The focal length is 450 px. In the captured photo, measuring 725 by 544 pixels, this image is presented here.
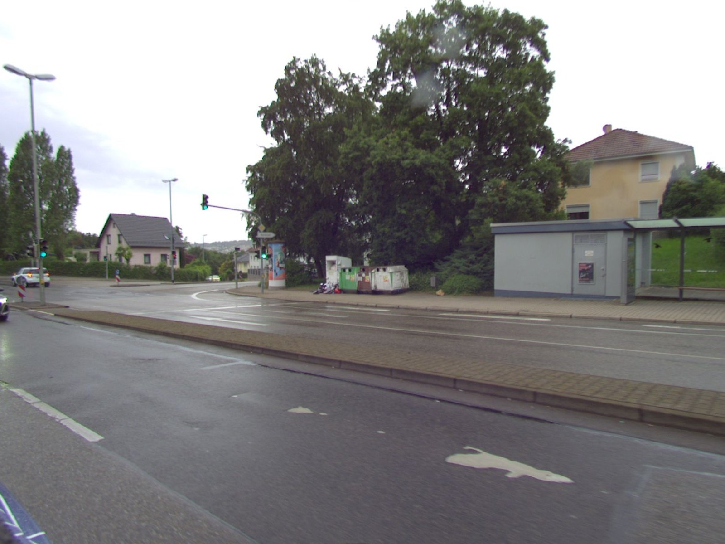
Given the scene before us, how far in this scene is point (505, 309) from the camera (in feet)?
54.6

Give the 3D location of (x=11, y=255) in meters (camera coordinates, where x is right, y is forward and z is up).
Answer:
(-41.19, 52.64, 1.82)

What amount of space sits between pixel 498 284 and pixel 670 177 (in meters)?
21.4

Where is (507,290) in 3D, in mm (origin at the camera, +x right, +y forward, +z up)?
(6736, 21058, -846)

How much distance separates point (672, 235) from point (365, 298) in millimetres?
20840

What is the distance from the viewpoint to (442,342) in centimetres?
958

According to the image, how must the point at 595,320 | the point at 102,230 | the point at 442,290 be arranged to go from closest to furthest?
the point at 595,320, the point at 442,290, the point at 102,230

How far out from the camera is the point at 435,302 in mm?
20198

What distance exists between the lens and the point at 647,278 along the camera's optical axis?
20.0 metres

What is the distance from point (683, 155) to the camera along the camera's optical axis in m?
32.9

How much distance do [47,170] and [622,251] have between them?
59756 millimetres

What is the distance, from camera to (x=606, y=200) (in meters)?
35.9

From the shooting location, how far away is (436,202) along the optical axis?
29376 millimetres

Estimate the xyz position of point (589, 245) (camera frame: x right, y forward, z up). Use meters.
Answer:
(9.32, 18.61, 1.04)

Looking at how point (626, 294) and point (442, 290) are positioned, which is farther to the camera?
point (442, 290)

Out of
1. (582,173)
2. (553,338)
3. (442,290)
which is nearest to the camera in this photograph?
(553,338)

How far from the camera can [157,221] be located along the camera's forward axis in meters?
72.5

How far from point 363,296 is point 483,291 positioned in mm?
6381

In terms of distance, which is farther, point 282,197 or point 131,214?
point 131,214

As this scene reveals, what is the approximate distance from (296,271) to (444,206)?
1267 cm

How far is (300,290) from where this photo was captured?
30.8 m

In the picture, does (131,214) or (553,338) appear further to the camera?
(131,214)

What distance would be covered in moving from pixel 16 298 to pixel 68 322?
11.0 meters
